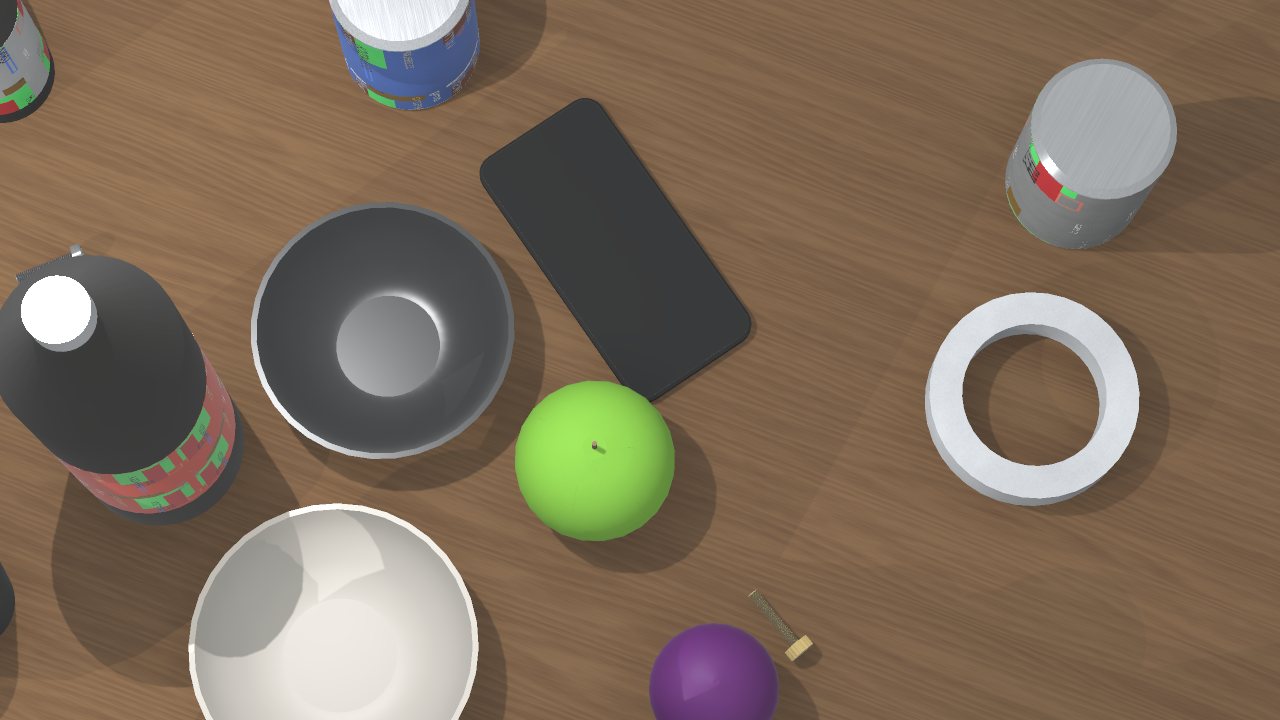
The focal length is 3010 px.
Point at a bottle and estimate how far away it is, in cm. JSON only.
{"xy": [119, 389], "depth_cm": 133.6}
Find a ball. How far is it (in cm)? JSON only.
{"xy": [714, 676], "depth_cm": 150.3}
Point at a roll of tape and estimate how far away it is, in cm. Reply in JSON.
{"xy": [1060, 328], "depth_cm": 158.6}
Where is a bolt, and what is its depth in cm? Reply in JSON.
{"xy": [784, 630], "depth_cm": 156.5}
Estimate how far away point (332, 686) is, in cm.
156.2
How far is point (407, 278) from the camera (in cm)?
160.7
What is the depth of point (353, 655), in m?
1.57
